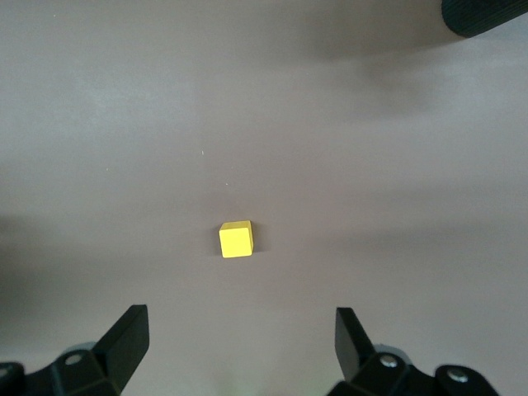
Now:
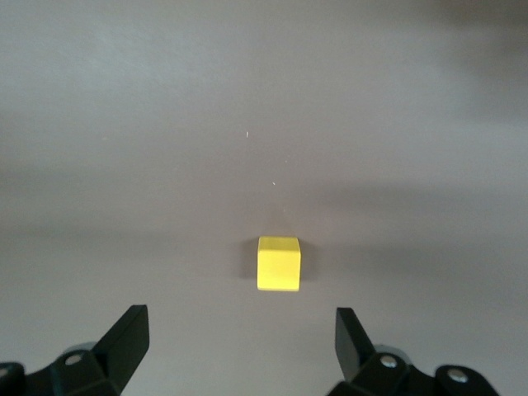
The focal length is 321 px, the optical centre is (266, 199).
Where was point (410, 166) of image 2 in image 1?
[319, 158]
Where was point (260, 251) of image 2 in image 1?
[221, 230]
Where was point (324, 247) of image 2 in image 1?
[270, 224]
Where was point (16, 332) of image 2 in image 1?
[63, 319]
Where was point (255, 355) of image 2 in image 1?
[236, 312]
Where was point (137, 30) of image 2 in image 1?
[119, 96]
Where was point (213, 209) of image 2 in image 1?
[188, 208]
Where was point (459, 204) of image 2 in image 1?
[360, 179]
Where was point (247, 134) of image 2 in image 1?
[202, 153]
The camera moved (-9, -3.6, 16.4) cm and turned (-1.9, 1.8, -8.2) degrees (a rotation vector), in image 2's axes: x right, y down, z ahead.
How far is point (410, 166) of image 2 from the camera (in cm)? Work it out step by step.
Match in image 1: (319, 158)
Lens distortion: small
Without the rotation = (319, 158) rotated by (1.9, -1.8, 8.2) degrees = (315, 155)
Parallax in x = 315 - 410 = -95 px
Pixels from centre = 315 - 266 = 49 px
Depth = (focal length * move right - pixels from centre * move ahead) / parallax = (321 * (-9) - 49 * 16.4) / (-95) = (-2889 - 803.6) / (-95) = -3692.6 / (-95) = 38.9 cm
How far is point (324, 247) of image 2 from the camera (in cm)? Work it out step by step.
Match in image 1: (270, 224)
Lens distortion: small
Without the rotation = (270, 224) rotated by (1.9, -1.8, 8.2) degrees = (257, 213)
Parallax in x = 257 - 324 = -67 px
Pixels from centre = 257 - 266 = -9 px
Depth = (focal length * move right - pixels from centre * move ahead) / parallax = (321 * (-9) - (-9) * 16.4) / (-67) = (-2889 - (-147.6)) / (-67) = -2741.4 / (-67) = 40.9 cm
